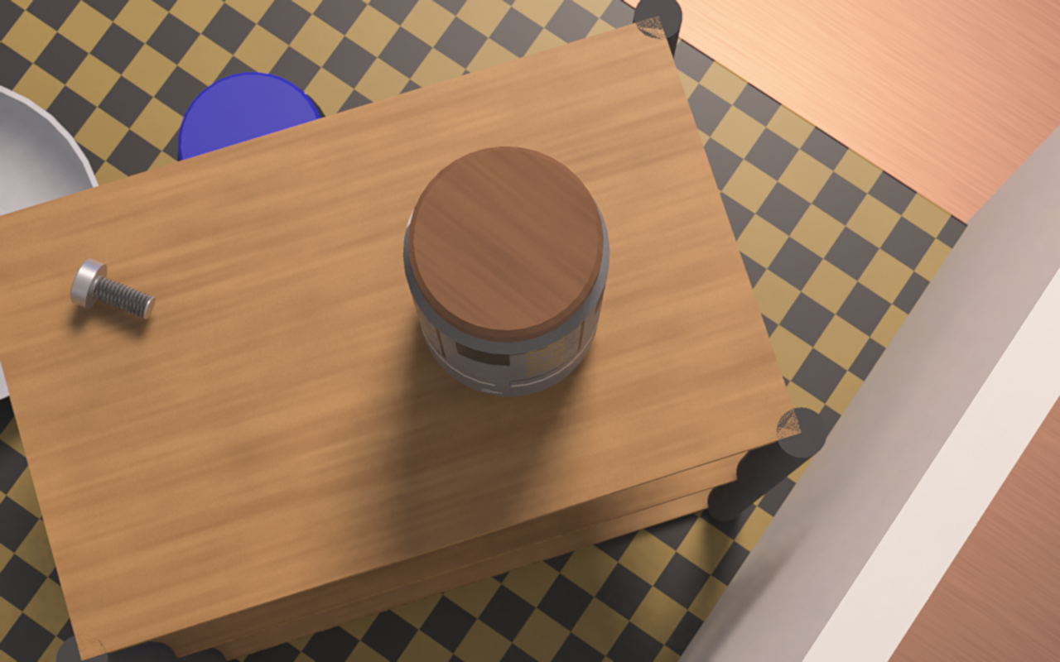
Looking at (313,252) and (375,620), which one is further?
(375,620)

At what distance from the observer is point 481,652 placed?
1065mm

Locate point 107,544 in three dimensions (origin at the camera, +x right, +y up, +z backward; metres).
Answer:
(-0.166, -0.084, -0.765)

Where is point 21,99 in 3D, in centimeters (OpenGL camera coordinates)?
(-28.0, 12.7, -107.3)

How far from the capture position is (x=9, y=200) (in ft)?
3.627

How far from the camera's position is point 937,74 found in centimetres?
204.0

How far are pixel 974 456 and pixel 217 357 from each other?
332 mm

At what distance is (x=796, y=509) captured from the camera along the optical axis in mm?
957

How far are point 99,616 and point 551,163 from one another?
26.2cm

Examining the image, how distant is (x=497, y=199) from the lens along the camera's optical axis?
659mm

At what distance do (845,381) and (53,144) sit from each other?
0.461 metres

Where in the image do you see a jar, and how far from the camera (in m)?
[507,270], 0.654 m

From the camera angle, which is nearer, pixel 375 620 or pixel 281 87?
pixel 281 87

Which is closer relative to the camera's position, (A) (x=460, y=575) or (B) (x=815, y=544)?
(B) (x=815, y=544)

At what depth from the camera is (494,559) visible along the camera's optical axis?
3.500 ft

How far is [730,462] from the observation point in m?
0.924

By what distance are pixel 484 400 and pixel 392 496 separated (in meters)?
0.053

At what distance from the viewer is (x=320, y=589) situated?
91.3cm
